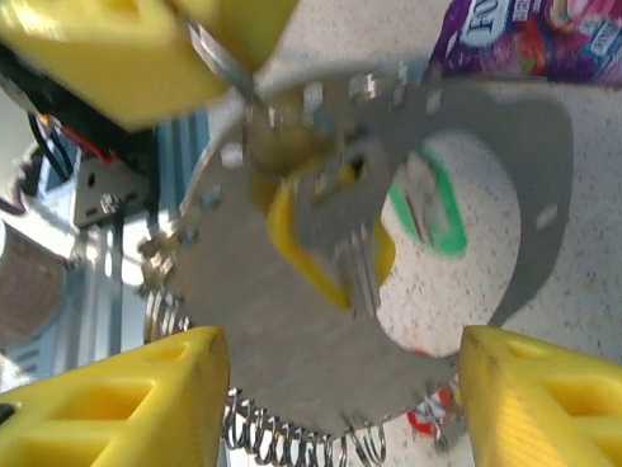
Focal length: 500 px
### Give me the depth of the red clip seen at [428, 418].
approx. 24.8 cm

### Sideways move to line up with the red clip seen at [428, 418], please.
right: 4.5 cm

### What vertical offset, in the gripper frame, lies between the red clip seen at [428, 418] and the gripper's approach axis?
down: 15.0 cm

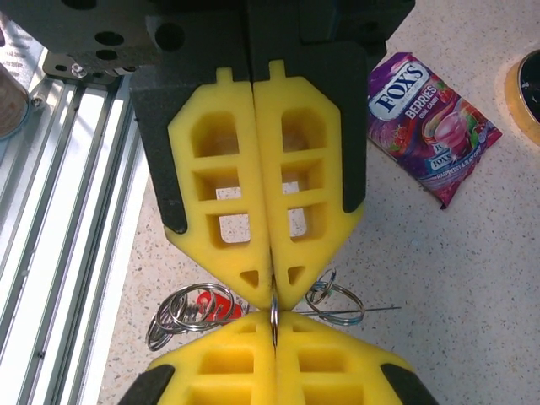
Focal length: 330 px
### Give me the depth of the red clip seen at [213, 299].
approx. 29.2 cm

### Sideways move to line up with the red clip seen at [213, 299], please.
left: 5.4 cm

